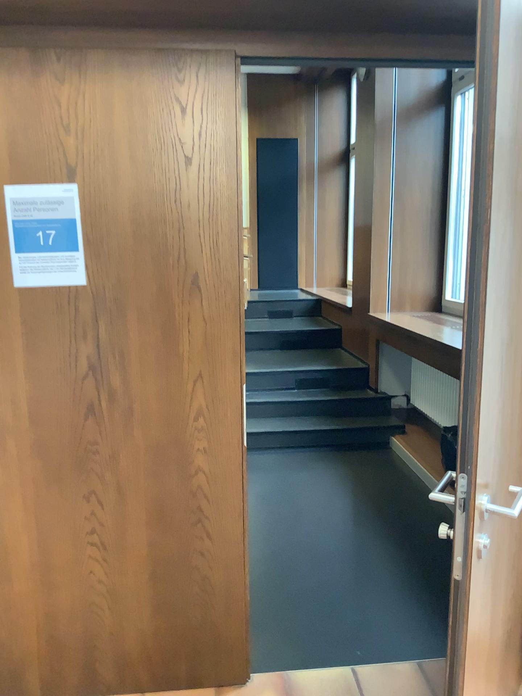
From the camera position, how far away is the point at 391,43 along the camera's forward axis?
5.82 feet

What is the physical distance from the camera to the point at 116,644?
199 cm

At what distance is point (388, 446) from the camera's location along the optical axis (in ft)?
14.3

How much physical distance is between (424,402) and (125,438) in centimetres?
327

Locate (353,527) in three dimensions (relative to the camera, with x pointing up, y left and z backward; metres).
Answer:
(-1.03, -0.52, -3.20)

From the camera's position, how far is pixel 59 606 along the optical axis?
1946 millimetres

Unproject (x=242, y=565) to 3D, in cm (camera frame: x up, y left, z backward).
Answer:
(-78, 6, -200)

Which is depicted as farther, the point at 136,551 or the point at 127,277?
the point at 136,551

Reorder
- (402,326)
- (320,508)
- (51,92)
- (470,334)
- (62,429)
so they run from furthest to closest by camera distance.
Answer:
(402,326), (320,508), (62,429), (51,92), (470,334)

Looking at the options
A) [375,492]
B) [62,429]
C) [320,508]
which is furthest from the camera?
[375,492]

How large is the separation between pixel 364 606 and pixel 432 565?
513mm

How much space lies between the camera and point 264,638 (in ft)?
7.47

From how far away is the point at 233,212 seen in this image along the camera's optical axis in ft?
5.88

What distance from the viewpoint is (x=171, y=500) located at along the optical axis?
1.93 meters

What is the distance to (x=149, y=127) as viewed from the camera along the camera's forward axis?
1731 millimetres

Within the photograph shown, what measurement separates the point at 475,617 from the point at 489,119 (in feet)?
3.77

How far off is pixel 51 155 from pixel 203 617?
1.60 m

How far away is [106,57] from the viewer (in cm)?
170

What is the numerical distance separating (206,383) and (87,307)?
0.44 metres

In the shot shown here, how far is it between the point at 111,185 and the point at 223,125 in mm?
381

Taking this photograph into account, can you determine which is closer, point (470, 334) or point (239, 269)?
point (470, 334)

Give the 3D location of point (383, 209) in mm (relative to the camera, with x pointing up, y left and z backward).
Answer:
(1122, -1058, -4965)

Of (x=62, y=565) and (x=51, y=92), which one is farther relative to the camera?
(x=62, y=565)
